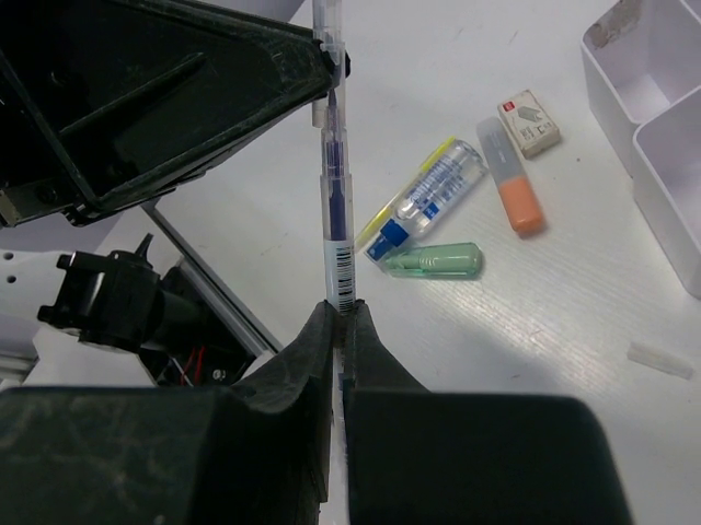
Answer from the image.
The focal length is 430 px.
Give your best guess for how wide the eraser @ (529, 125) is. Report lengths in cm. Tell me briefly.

I'd say 3.2 centimetres.

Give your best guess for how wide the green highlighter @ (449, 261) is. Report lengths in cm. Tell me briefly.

I'd say 2.7 centimetres.

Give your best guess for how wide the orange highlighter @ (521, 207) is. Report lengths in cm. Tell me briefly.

I'd say 2.4 centimetres.

